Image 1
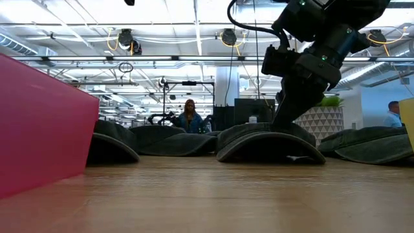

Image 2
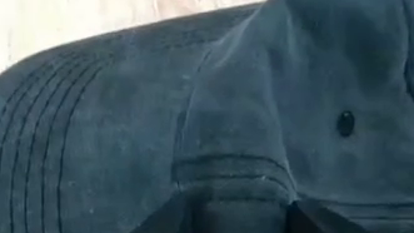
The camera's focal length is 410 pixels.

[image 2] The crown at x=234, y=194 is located 1.2 centimetres from the end effector's fingertips.
